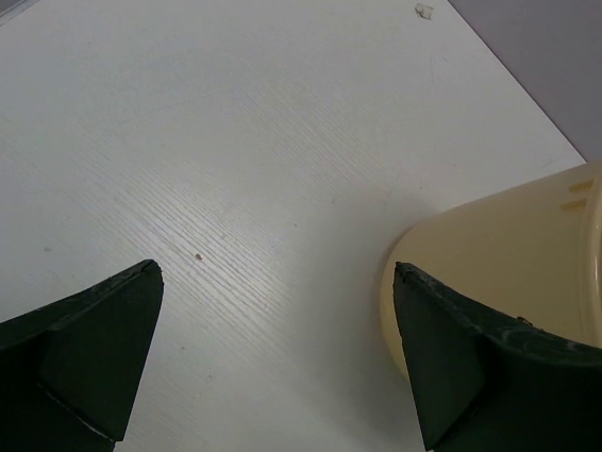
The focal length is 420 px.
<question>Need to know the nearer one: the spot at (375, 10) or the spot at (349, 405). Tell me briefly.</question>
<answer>It's the spot at (349, 405).</answer>
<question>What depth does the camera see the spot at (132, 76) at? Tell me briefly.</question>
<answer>I'd estimate 15 inches.</answer>
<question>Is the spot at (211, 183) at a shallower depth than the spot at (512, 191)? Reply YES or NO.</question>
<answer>NO.</answer>
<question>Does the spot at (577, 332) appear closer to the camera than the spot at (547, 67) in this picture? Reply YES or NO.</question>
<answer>YES.</answer>
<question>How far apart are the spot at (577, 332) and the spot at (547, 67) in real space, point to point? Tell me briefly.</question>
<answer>Somewhere around 18 inches.</answer>
